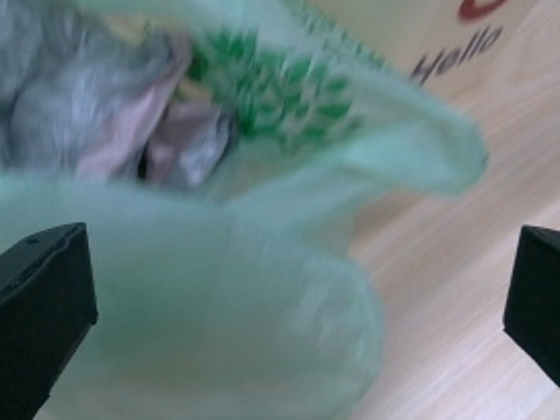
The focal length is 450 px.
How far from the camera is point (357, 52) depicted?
6.72 inches

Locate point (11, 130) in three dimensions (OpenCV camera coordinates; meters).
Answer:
(-0.097, -0.029, 0.156)

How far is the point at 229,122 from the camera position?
158 mm

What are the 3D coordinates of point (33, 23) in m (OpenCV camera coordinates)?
(-0.091, -0.069, 0.161)

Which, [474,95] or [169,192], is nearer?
[169,192]

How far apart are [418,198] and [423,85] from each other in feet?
0.194

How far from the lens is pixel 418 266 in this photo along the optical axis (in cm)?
22.3

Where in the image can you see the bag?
(163, 283)

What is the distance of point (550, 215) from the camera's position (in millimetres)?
250

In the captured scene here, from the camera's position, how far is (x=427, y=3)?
18.0 cm

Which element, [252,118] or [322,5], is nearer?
[252,118]

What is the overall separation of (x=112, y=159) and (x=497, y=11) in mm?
194

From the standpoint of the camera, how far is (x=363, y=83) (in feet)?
0.462

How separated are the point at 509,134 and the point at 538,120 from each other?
26 mm

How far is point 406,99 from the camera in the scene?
14.4 centimetres

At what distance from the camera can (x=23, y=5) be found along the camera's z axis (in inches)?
6.28

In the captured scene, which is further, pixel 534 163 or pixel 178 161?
pixel 534 163

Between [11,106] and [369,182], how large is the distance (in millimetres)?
129
